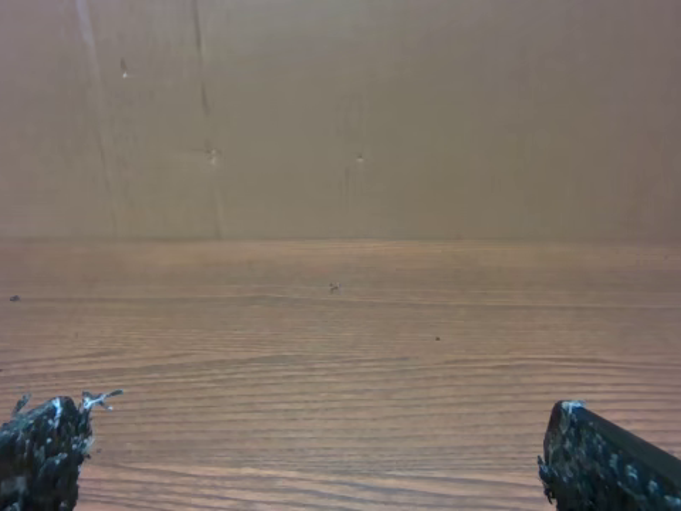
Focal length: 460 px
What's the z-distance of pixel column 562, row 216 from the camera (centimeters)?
61.7 cm

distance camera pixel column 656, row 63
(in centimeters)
53.7 cm

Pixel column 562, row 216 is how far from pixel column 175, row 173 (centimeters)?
51.6 cm

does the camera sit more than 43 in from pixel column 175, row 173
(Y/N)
N

